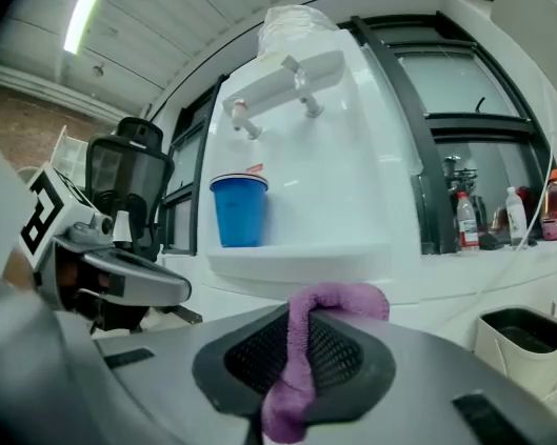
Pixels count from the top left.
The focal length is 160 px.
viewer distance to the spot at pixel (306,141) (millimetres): 202
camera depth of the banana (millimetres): No banana in view
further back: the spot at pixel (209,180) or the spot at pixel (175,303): spot at pixel (209,180)
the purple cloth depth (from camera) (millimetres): 88
